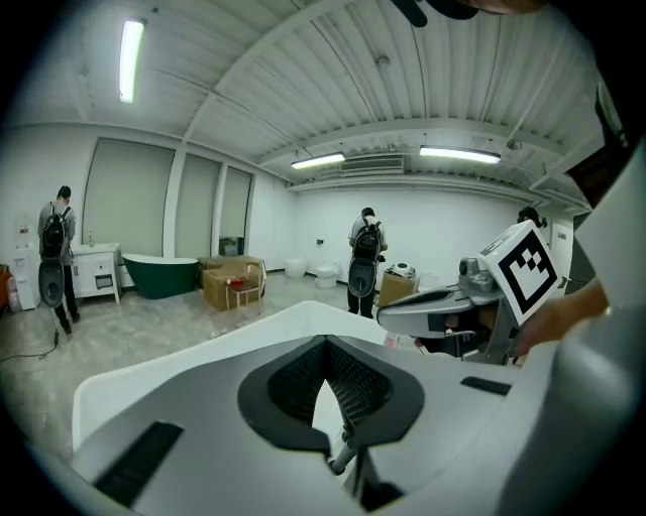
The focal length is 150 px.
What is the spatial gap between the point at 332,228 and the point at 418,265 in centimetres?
229.3

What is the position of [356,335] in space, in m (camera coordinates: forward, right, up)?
(1.034, 0.249, -0.568)

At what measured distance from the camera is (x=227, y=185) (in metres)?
2.974

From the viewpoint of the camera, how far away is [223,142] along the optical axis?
2328mm

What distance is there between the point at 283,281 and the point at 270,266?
93.2 centimetres

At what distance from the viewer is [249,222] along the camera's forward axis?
355.6 centimetres

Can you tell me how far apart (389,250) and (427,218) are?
3.673ft

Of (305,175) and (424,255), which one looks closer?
(424,255)

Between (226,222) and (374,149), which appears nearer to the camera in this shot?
(374,149)

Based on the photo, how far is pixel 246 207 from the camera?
352.8 cm

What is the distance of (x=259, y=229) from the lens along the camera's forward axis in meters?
3.834

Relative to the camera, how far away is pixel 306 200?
4.385m

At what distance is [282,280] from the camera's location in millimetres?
3691

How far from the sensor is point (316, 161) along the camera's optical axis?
2.599 m

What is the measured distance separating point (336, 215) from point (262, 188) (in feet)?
6.816

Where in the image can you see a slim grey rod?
[343, 457]

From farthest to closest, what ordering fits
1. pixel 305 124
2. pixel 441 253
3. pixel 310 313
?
pixel 441 253
pixel 305 124
pixel 310 313

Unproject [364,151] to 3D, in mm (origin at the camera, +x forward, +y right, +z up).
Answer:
(2528, 807, 2056)
